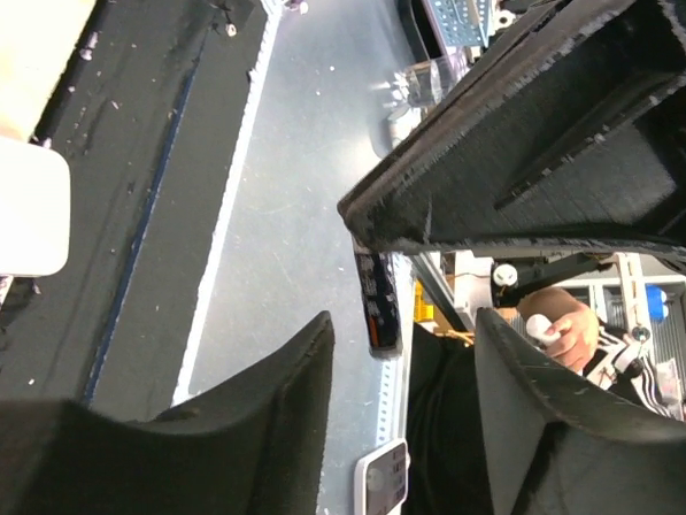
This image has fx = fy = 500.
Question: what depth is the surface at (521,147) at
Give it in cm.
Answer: It's 11 cm away.

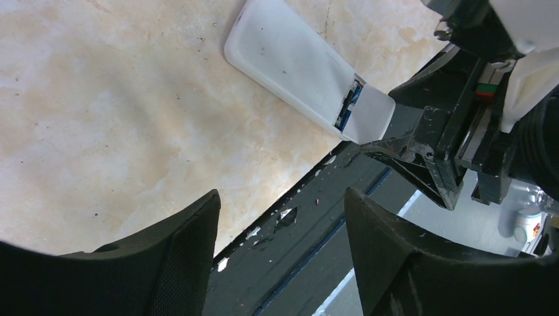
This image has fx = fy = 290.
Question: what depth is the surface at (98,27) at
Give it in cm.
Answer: It's 15 cm away.

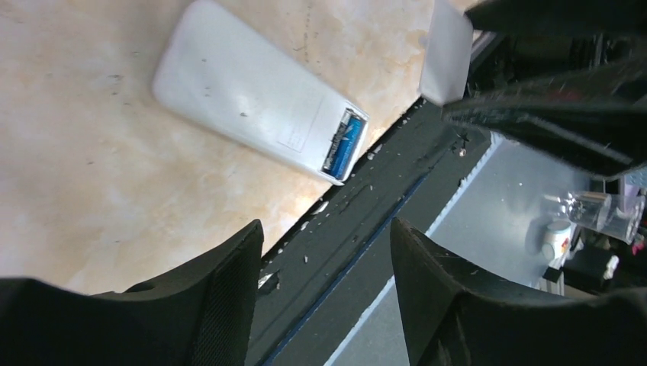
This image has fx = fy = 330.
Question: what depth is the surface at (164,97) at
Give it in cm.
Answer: It's 15 cm away.

